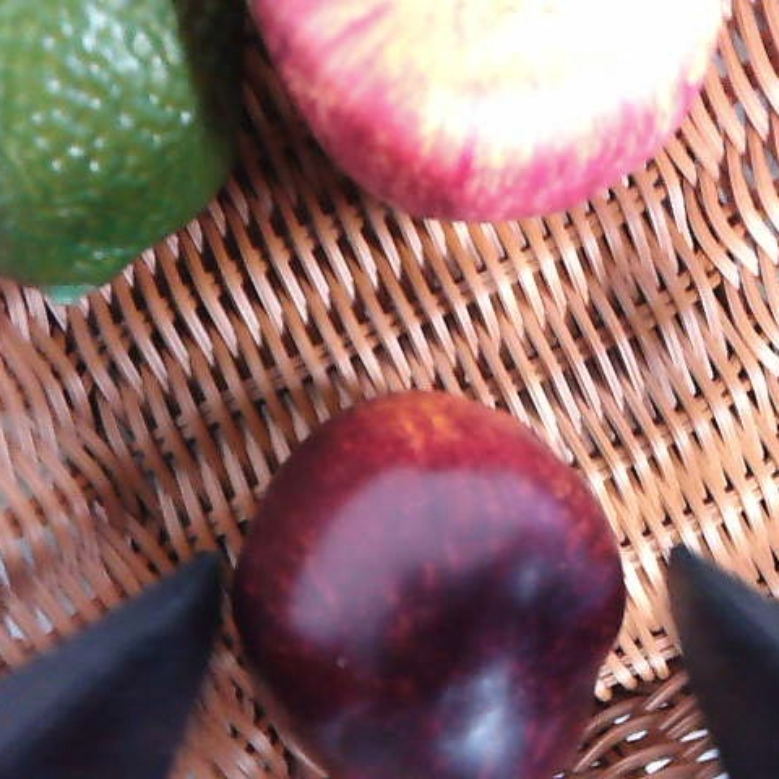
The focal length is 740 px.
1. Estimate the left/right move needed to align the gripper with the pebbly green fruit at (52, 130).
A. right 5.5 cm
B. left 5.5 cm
B
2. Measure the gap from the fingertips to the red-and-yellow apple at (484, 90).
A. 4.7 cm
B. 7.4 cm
B
